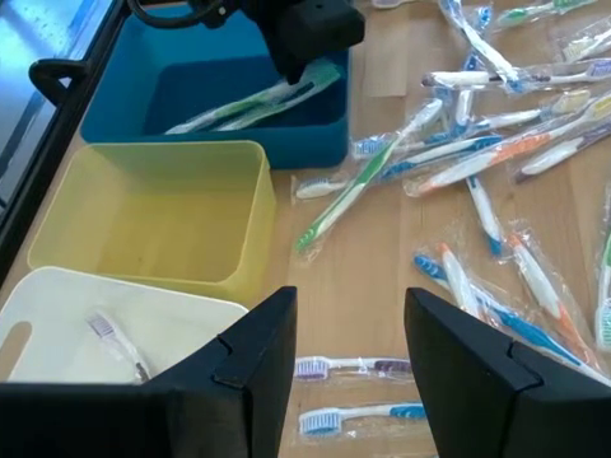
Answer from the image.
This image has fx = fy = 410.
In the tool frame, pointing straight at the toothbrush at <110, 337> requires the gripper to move down.
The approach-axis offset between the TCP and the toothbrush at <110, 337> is 19.1 cm.
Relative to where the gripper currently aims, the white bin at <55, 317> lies 20.9 cm left and 11.3 cm down.
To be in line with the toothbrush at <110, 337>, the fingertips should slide 17.7 cm left.
